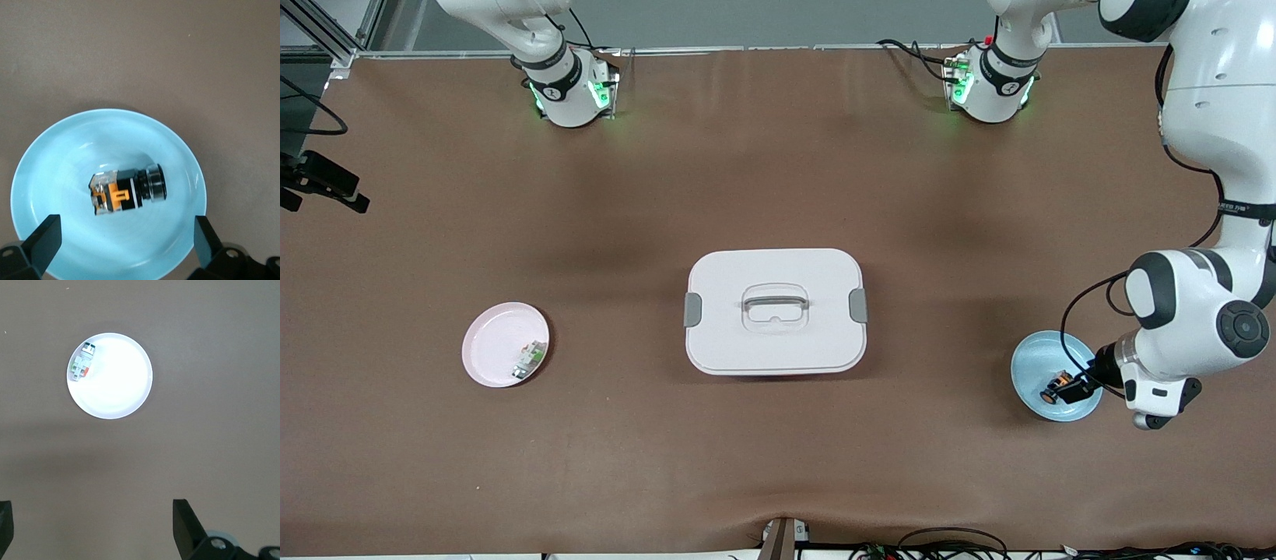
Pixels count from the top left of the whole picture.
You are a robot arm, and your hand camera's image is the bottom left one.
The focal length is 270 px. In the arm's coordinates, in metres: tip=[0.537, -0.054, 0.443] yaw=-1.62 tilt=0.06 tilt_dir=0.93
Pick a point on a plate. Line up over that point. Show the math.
Plate: pixel (119, 387)
Spot straight below the gripper: (114, 417)
Offset right in the image: about 0.013 m
Offset up in the image: about 0.065 m
Image right, in the arm's axes = (cos(yaw), sin(yaw)) = (cos(-1.62), sin(-1.62)) = (-0.049, -0.999)
Image up, in the arm's axes = (-sin(yaw), cos(yaw)) = (0.999, -0.049)
Move = offset right * image right + offset up * image up = 0.013 * (-0.049, -0.999) + 0.065 * (0.999, -0.049) = (0.064, -0.016) m
New position = tip + move = (0.537, -0.054) + (0.064, -0.016) = (0.601, -0.070) m
Distance to move = sqrt(0.064^2 + (-0.016)^2) = 0.066 m
Lined up before the move (within 0.02 m)? 0.066 >= 0.02, so no
